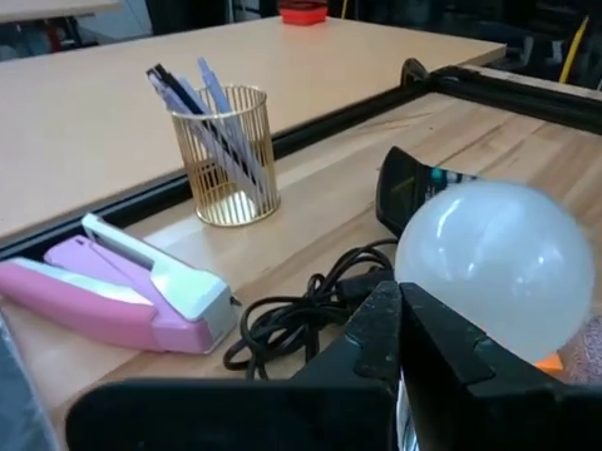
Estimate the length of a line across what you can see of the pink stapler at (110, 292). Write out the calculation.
Actual size ≈ 6.9 cm
Edge pixels: (89, 335), (137, 239)
Size in pixels = √((137 − 89)² + (335 − 239)²) = 107 px
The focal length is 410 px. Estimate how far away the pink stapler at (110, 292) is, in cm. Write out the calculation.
Distance = focal length × actual size ÷ size in pixels = 410 × 6.9 ÷ 107 = 26.4 cm
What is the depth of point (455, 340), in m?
0.07
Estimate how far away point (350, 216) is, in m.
0.36
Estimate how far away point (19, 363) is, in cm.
22.6
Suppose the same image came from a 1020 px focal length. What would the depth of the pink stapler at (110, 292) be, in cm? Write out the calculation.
Distance = focal length × actual size ÷ size in pixels = 1020 × 6.9 ÷ 107 = 65.8 cm
